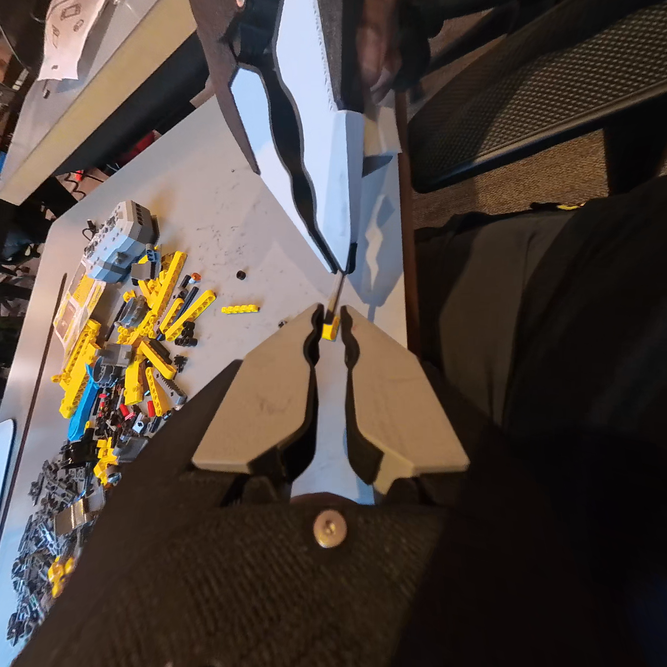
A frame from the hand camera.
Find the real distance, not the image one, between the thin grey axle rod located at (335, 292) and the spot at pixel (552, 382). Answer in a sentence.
The straight-line distance between the thin grey axle rod located at (335, 292) and the spot at pixel (552, 382) is 5 inches.
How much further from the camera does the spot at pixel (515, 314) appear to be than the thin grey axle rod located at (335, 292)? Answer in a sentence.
The spot at pixel (515, 314) is farther from the camera than the thin grey axle rod located at (335, 292) by 2 inches.
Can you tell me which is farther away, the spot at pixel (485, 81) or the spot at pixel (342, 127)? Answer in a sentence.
Of the spot at pixel (485, 81) and the spot at pixel (342, 127), the more remote from the camera is the spot at pixel (485, 81).
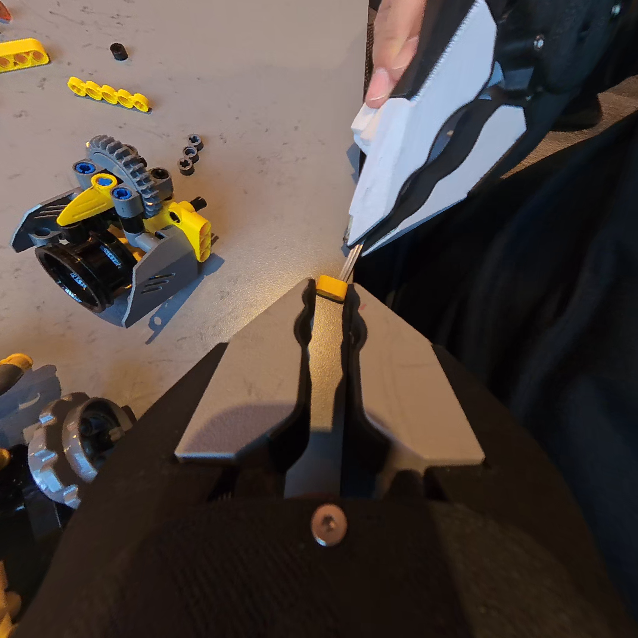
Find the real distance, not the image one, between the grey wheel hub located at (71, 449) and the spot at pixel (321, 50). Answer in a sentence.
The straight-line distance between the grey wheel hub located at (71, 449) and the spot at pixel (321, 50) is 10 inches.
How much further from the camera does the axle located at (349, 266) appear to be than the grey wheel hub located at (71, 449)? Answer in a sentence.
The axle located at (349, 266) is farther from the camera than the grey wheel hub located at (71, 449) by 2 inches.
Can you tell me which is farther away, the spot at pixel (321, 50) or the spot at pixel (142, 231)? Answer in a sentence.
Of the spot at pixel (321, 50) and the spot at pixel (142, 231), the more remote from the camera is the spot at pixel (321, 50).
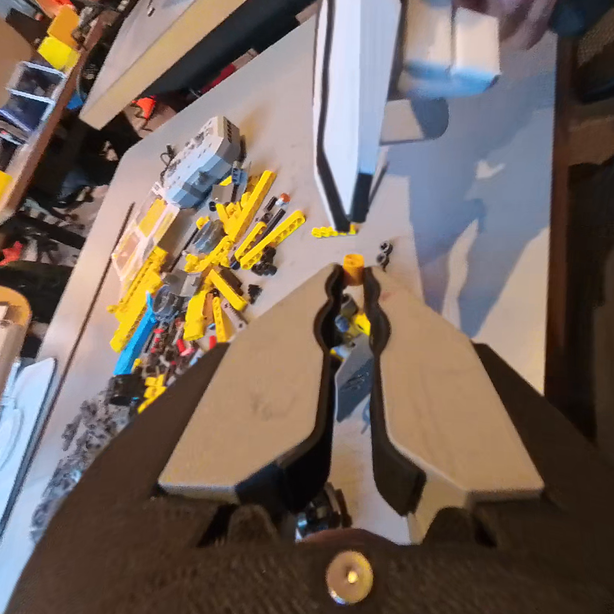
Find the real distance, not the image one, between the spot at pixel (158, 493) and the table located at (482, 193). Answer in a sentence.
The straight-line distance between the spot at pixel (158, 493) and the table located at (482, 193) is 8 inches.
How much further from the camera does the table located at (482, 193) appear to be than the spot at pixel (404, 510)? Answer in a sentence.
The table located at (482, 193) is farther from the camera than the spot at pixel (404, 510) by 5 inches.
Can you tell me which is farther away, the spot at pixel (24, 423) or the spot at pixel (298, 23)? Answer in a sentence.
Of the spot at pixel (24, 423) and the spot at pixel (298, 23), the more remote from the camera is the spot at pixel (24, 423).
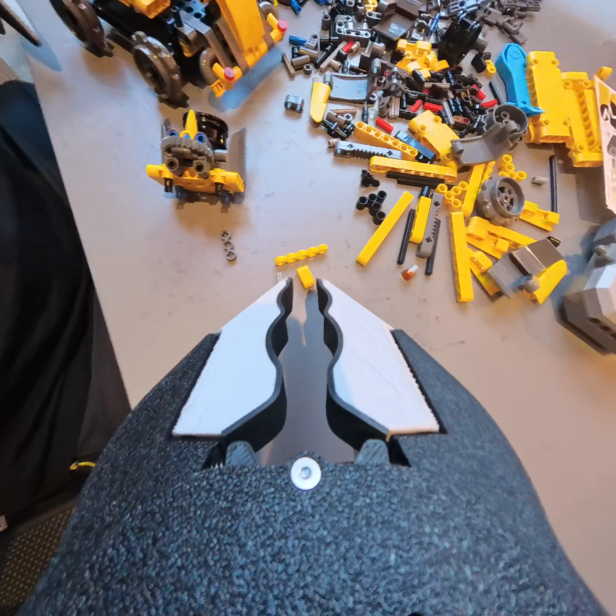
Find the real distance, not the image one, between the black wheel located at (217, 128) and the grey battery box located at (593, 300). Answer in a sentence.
The straight-line distance between the black wheel located at (217, 128) and the grey battery box located at (593, 300) is 11 inches.
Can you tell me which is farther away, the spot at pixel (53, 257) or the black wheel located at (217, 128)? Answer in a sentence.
Of the spot at pixel (53, 257) and the black wheel located at (217, 128), the more remote from the camera is the spot at pixel (53, 257).
